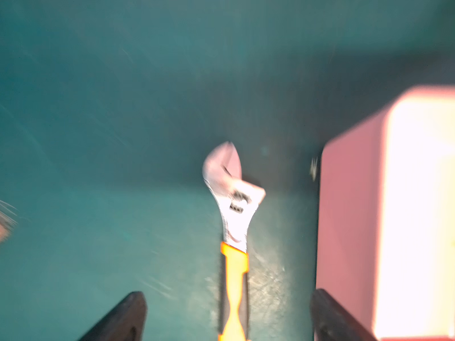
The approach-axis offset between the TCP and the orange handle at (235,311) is 4.7cm.
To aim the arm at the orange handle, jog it 0.5cm right and 10.5cm down.
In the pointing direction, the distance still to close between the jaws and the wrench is 8.7cm.
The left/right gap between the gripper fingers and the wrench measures 0.8cm right.
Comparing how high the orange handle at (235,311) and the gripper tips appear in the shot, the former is lower.
